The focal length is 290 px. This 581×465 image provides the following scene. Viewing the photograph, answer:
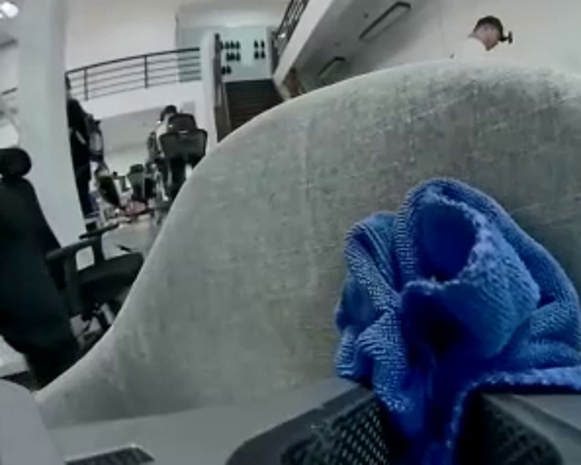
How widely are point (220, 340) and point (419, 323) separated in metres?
0.140

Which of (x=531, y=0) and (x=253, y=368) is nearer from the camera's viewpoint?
(x=253, y=368)

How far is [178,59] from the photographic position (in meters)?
7.421

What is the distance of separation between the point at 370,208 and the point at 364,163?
2.1 cm

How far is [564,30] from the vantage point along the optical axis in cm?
144.6

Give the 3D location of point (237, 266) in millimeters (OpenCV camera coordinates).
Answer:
(-31, 19, 183)

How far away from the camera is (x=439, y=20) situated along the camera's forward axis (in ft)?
9.723

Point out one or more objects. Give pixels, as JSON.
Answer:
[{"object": "blue cloth", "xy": [452, 313]}]

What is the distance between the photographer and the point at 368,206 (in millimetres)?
130

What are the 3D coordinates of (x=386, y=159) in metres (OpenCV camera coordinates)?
(0.040, -0.032, 0.123)

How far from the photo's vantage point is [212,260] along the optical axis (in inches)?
7.54

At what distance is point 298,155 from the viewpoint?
15.8cm

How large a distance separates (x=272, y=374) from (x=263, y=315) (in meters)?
0.036

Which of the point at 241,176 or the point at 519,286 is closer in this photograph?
the point at 519,286

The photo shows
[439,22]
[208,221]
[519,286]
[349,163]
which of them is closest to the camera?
[519,286]

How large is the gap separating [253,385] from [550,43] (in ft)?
10.357

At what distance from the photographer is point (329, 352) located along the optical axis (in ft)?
0.500

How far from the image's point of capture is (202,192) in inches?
7.75
